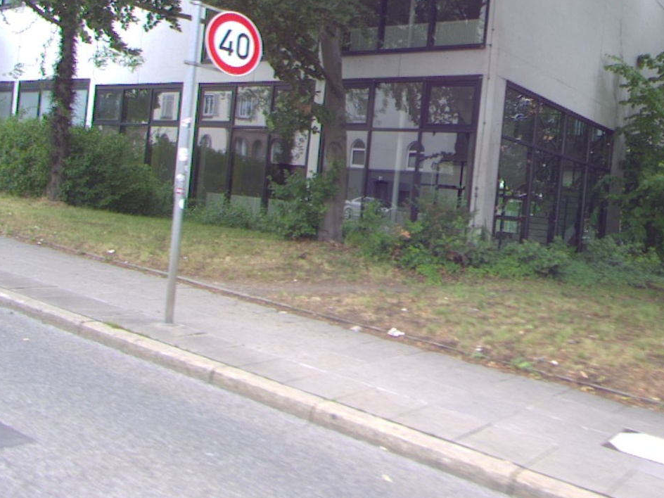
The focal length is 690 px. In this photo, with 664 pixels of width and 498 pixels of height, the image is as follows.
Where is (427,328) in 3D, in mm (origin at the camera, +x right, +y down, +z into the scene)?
(1009, 798, 7264)

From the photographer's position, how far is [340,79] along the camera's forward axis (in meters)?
12.9

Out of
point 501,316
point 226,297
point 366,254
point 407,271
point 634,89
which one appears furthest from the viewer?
point 634,89

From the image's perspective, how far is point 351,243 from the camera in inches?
512

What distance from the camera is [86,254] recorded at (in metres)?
11.1

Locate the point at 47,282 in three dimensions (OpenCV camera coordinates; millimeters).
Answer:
(-3154, 351, 8711)

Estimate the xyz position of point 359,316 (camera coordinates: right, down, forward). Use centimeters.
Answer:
(33, 71, 776)

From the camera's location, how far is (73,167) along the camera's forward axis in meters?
16.9

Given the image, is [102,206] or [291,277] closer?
[291,277]

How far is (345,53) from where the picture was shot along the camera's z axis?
51.9 feet

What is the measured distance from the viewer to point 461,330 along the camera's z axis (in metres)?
7.11

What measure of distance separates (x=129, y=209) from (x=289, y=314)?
11.2 metres

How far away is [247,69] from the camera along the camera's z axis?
709 cm

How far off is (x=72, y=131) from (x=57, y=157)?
115 centimetres

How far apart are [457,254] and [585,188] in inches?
309

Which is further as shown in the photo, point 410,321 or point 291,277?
point 291,277

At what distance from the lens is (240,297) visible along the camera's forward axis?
8.74m

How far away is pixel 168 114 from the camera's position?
80.3 ft

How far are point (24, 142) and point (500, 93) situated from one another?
11.3 meters

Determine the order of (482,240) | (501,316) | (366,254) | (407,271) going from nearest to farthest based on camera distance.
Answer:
(501,316)
(407,271)
(366,254)
(482,240)

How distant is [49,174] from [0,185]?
1.92 metres

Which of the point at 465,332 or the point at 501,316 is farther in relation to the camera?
the point at 501,316

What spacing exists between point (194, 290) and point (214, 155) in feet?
57.4
